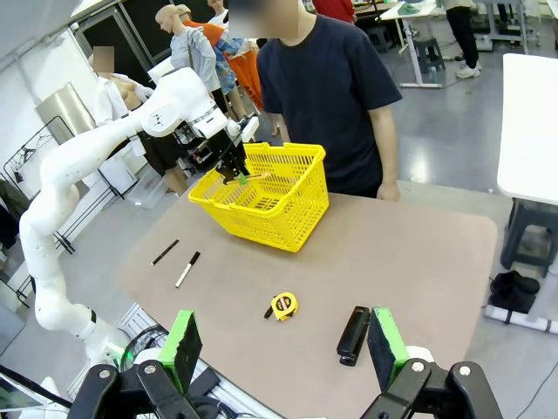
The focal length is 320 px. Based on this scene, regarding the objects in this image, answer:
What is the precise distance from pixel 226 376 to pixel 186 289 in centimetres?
33.3

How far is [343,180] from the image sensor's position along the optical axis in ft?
3.437

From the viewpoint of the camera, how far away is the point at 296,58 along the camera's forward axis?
2.722ft

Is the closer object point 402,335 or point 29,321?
point 402,335

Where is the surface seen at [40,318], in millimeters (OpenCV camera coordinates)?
(-728, 308, 730)

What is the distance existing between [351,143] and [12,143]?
401.5 centimetres

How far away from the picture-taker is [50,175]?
62.9 centimetres

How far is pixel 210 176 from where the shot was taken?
938 mm

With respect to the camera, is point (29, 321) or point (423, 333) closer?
point (423, 333)

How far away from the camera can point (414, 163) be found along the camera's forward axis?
2.295 m

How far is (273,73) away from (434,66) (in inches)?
133.05

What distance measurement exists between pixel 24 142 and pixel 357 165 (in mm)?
4001

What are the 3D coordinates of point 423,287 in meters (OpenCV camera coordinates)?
(0.306, 0.150, 0.613)

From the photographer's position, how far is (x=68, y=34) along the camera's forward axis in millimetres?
2953

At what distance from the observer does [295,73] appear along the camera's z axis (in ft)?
2.845

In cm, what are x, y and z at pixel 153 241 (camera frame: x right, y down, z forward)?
(-49.4, 9.5, 116.3)

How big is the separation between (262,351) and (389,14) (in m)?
3.231

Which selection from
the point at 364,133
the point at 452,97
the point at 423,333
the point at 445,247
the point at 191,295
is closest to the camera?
the point at 423,333

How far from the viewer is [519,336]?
3.679 feet

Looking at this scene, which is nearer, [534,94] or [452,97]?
[534,94]

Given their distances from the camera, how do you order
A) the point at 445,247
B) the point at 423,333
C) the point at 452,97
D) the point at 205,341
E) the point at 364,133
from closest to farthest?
the point at 423,333 < the point at 445,247 < the point at 205,341 < the point at 364,133 < the point at 452,97

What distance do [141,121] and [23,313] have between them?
4.103 metres

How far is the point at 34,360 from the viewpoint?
2.303m
